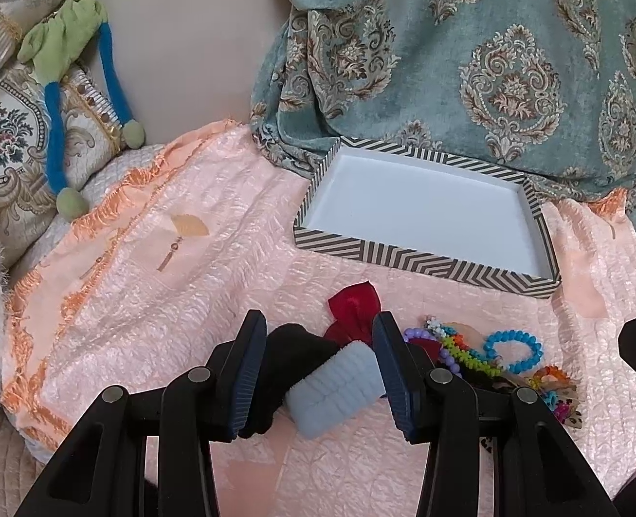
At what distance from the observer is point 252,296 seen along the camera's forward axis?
30.2cm

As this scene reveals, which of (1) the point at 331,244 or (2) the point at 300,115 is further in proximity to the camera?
(2) the point at 300,115

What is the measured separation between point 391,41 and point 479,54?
6.34 inches

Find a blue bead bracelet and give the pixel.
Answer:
(514, 351)

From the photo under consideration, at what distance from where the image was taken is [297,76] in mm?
434

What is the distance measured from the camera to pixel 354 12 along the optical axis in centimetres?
36.8

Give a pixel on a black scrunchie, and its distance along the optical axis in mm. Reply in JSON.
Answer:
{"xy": [288, 368], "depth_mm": 216}

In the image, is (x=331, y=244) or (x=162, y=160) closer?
(x=331, y=244)

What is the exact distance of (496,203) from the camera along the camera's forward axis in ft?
1.33

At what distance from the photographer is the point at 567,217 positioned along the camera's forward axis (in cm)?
39.0

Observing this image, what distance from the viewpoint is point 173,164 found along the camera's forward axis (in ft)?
1.65

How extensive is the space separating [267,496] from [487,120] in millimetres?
588

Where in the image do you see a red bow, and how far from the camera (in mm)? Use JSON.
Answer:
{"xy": [354, 307], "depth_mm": 265}

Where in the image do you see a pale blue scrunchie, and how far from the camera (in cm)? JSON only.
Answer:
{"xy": [336, 390], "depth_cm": 20.4}

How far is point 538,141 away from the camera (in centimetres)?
40.6

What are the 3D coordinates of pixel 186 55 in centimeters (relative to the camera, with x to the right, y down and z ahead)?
(-28.7, -43.7, 49.7)

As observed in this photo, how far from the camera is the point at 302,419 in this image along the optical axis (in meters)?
0.20

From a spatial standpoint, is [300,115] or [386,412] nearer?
[386,412]

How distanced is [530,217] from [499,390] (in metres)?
0.29

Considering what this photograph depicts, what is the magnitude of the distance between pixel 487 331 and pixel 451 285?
2.70 inches

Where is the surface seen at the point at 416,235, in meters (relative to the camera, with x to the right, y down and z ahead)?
(0.125, -0.029, 0.367)
